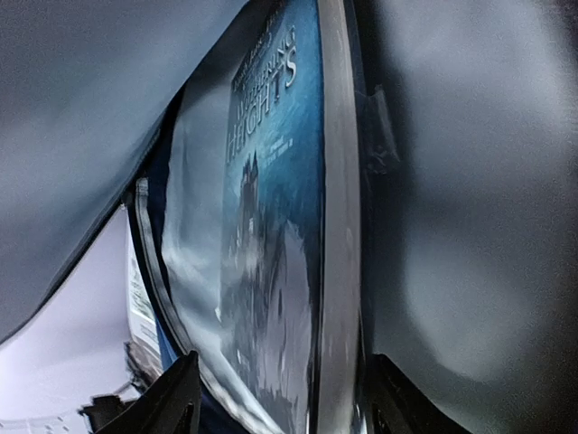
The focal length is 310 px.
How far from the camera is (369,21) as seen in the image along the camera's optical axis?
12.1 centimetres

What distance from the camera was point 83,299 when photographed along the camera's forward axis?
55.0 cm

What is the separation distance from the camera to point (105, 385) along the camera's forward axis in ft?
1.917

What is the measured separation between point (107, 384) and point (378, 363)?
0.760m

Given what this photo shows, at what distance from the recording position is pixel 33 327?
472 millimetres

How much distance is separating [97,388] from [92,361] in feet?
0.263

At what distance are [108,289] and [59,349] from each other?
0.186 metres

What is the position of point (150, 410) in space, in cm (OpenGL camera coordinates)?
(-3.2, -4.8, -6.1)

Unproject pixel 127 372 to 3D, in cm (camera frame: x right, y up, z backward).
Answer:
(-37.3, -37.7, -62.4)

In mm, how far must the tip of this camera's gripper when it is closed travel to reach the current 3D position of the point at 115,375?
724

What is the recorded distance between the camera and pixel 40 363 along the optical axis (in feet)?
1.561

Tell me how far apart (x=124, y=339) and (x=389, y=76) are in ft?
2.401

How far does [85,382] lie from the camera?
1.803 ft

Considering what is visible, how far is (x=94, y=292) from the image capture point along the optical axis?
1.857ft

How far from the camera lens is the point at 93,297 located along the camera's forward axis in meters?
0.564

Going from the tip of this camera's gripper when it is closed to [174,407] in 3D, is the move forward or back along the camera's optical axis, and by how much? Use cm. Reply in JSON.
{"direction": "back", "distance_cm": 2.1}

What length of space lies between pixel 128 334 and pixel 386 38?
2.412 feet

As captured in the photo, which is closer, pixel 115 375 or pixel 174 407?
pixel 174 407

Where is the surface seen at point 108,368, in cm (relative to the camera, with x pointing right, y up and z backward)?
(-40.5, -35.4, -59.1)

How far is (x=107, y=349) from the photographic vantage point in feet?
1.934
